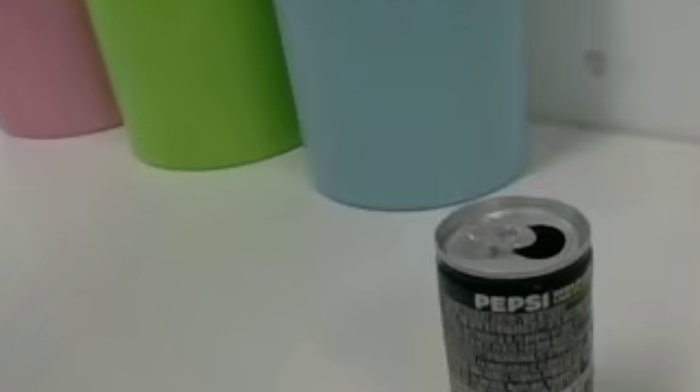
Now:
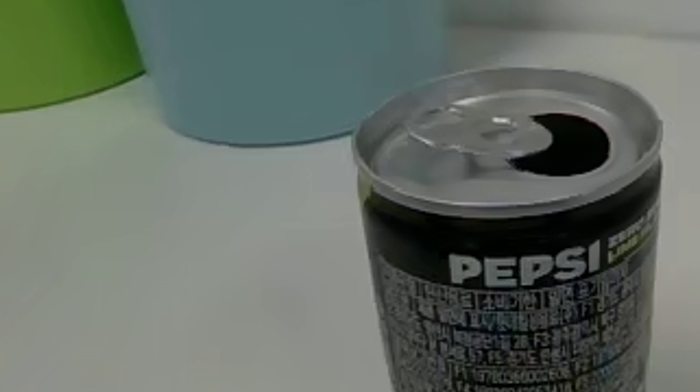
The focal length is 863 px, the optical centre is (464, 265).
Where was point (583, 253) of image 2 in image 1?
[539, 298]
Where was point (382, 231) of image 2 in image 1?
[446, 281]
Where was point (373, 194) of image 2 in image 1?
[442, 263]
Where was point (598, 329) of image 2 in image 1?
[549, 338]
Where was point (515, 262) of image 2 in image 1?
[505, 299]
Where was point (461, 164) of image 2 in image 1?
[487, 250]
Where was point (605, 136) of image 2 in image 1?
[564, 237]
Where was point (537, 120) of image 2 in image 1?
[530, 228]
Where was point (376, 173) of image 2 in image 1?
[444, 252]
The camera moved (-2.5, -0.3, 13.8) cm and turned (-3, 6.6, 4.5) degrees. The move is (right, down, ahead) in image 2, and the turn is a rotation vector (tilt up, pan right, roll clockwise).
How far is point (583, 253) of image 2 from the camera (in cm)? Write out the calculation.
In image 1: (539, 298)
Lens distortion: small
With the camera's turn undone = (539, 298) rotated by (3, -6.6, -4.5) degrees = (440, 251)
Shift in x = 440 − 583 = -143 px
Pixels from centre = 440 − 464 = -24 px
Depth = (focal length × move right − pixels from centre × move ahead) / shift = (863 × (-2.5) − (-24) × 13.8) / (-143) = (-2157.5 − (-331.2)) / (-143) = -1826.3 / (-143) = 12.8 cm
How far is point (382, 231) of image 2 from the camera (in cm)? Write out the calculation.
In image 1: (446, 281)
Lens distortion: small
With the camera's turn undone = (446, 281) rotated by (3, -6.6, -4.5) degrees = (345, 241)
Shift in x = 345 − 382 = -37 px
Pixels from centre = 345 − 464 = -119 px
Depth = (focal length × move right − pixels from centre × move ahead) / shift = (863 × (-2.5) − (-119) × 13.8) / (-37) = (-2157.5 − (-1642.2)) / (-37) = -515.3 / (-37) = 13.9 cm
